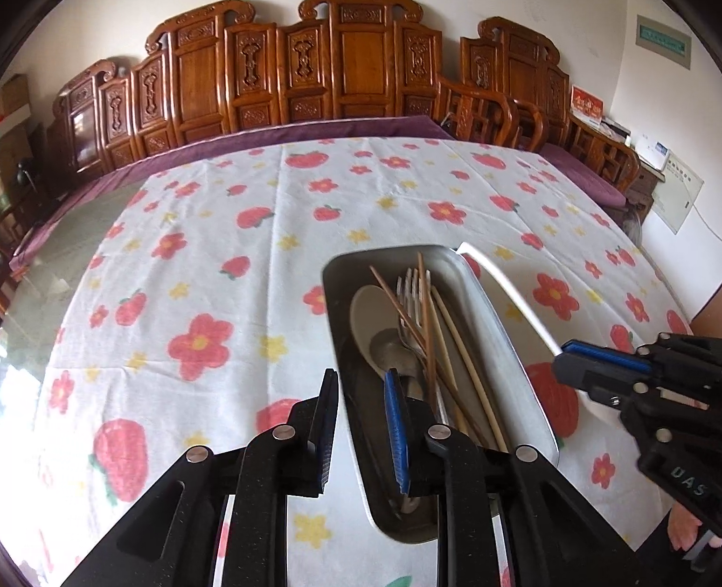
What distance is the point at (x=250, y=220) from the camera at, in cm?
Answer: 35.3
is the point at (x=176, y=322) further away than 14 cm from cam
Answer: yes
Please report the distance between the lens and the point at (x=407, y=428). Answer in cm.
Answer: 8.3
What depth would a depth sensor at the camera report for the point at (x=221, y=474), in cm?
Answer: 6.3
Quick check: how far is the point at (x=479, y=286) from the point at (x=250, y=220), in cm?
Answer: 29.3
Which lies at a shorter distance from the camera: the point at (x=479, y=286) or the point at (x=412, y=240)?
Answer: point at (x=479, y=286)
